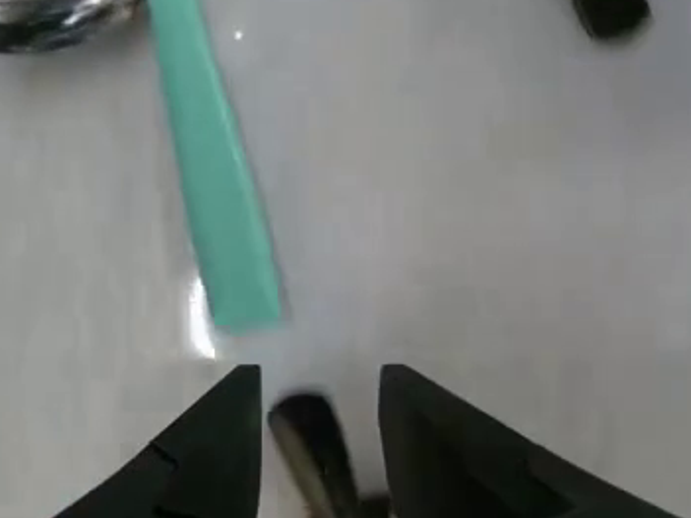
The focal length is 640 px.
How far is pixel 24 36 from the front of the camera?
176mm

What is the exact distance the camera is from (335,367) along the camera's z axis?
6.79 inches

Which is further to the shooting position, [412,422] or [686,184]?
[686,184]

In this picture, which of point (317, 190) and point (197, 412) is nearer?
point (197, 412)

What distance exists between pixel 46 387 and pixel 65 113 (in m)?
0.08

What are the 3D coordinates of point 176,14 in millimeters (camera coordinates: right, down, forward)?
(-47, -67, 176)

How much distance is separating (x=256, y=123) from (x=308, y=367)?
0.07 metres

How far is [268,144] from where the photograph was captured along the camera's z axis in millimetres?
179

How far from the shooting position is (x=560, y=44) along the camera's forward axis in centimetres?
18.5

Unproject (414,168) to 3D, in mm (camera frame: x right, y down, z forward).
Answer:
(18, -24, 180)

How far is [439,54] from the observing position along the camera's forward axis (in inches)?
7.23

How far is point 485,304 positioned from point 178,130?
0.313 ft

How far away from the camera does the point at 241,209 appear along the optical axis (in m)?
0.17

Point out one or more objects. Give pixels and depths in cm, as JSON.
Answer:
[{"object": "shiny silver spoon", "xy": [325, 501], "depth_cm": 15.9}, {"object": "flat matte teal-handled spoon", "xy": [189, 117], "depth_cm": 17.4}]

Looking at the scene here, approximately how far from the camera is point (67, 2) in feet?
0.59

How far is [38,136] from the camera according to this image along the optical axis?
0.583 feet

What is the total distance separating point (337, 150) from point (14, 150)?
0.09 m
